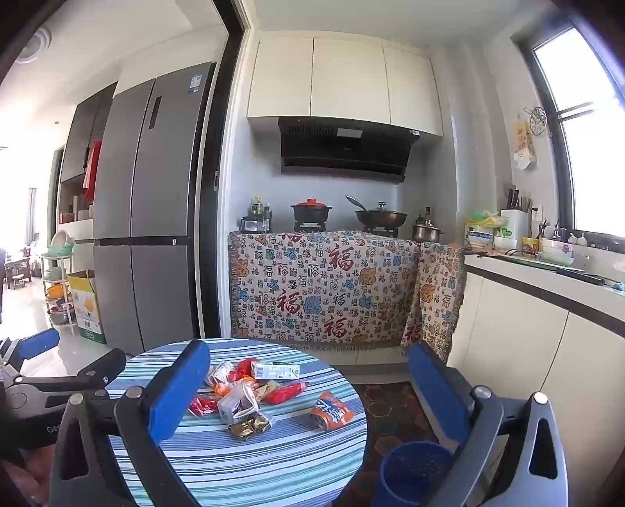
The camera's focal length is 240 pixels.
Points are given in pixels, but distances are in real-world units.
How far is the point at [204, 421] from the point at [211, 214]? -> 89.2 centimeters
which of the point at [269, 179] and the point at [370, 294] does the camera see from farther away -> the point at [269, 179]
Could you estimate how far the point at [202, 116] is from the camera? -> 95.8 centimeters
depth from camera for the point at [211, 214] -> 103.7 centimeters
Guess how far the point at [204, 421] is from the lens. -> 38.8 centimeters
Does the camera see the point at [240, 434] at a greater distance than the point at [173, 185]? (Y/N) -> N
